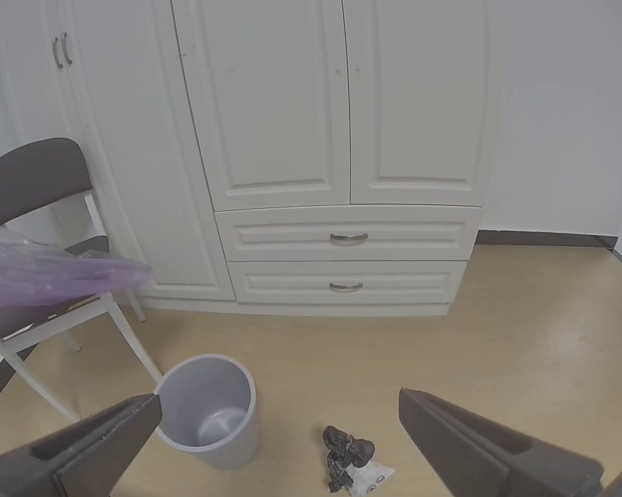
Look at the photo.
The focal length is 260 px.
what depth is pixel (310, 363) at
78.8 centimetres.
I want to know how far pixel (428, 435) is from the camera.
7.0 centimetres.
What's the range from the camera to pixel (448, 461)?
5.8 centimetres.
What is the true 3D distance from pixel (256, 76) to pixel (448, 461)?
70.5 centimetres.
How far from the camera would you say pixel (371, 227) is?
75.2 centimetres.
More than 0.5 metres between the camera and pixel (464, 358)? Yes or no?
Yes.
